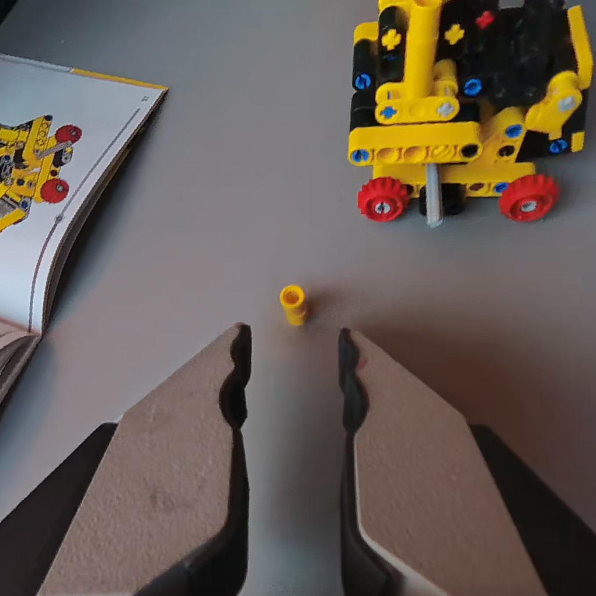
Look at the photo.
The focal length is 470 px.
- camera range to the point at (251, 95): 8.4 inches
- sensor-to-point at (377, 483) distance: 3.0 inches
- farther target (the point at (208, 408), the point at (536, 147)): The point at (536, 147)
